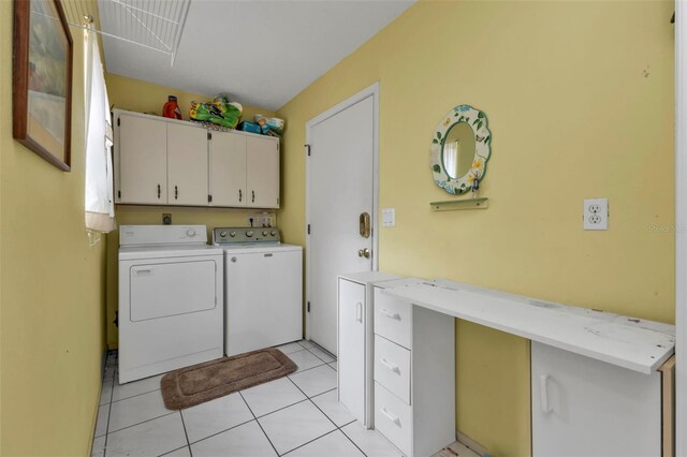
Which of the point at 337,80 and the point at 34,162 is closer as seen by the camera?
the point at 34,162

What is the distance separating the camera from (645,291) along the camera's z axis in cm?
110

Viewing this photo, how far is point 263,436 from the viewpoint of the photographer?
1.73 meters

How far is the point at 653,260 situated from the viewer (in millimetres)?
1081

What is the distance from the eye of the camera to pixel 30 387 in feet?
2.30

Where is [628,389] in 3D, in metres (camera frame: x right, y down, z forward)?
(0.88, 0.50, 0.93)

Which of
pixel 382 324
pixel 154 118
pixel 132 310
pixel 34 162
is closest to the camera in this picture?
pixel 34 162

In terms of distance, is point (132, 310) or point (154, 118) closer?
point (132, 310)

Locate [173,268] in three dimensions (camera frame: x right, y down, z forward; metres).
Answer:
(-1.40, 0.33, 2.48)

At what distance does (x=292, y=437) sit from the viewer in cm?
172

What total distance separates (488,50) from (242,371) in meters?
2.74

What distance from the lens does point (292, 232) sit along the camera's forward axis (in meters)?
3.38

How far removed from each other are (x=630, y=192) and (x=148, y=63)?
3.41m

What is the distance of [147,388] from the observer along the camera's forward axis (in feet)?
7.25

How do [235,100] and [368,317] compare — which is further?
[235,100]

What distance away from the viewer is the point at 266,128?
3377 millimetres

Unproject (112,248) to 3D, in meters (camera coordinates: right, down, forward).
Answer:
(-2.16, 0.19, 2.82)

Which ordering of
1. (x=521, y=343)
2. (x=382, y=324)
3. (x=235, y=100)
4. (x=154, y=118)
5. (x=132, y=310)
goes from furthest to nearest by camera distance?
(x=235, y=100)
(x=154, y=118)
(x=132, y=310)
(x=382, y=324)
(x=521, y=343)

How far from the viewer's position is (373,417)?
1801mm

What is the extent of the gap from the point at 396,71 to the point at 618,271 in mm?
1705

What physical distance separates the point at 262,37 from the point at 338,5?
2.15ft

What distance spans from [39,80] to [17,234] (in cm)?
39

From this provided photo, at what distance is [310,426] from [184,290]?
150 cm
